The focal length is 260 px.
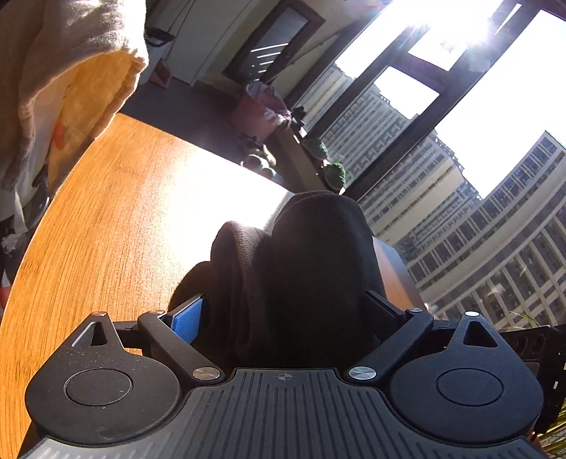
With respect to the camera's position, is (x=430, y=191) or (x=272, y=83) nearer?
(x=430, y=191)

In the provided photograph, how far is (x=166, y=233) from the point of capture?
0.177 metres

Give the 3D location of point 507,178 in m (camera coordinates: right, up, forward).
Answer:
(1.059, 0.262, 0.902)

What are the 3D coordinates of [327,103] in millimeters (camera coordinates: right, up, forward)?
(355, 1069, 1977)

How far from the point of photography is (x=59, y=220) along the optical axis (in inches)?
4.72

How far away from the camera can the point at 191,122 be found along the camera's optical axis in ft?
5.010

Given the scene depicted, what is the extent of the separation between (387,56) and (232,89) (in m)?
1.411

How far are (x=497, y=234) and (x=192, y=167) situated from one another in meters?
1.267

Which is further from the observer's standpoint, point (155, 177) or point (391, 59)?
point (391, 59)

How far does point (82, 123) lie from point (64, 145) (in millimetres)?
33

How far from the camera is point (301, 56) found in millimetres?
2060

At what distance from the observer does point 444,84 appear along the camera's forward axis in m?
1.075

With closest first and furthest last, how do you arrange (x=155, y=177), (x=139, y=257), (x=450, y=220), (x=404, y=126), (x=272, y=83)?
(x=139, y=257) → (x=155, y=177) → (x=450, y=220) → (x=404, y=126) → (x=272, y=83)

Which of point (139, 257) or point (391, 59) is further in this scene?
point (391, 59)

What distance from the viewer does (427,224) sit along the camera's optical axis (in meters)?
1.178

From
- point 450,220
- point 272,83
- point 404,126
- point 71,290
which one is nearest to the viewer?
point 71,290

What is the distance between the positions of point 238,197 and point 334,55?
240.9cm

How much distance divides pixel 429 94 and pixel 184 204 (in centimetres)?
156.8

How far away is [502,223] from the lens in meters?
0.912

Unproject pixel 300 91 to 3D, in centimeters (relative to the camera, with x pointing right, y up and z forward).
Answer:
(15.9, 135.2, 226.7)

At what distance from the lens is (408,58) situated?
4.317 ft

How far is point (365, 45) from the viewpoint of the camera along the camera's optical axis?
69.80 inches

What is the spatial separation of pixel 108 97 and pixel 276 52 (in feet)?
7.917
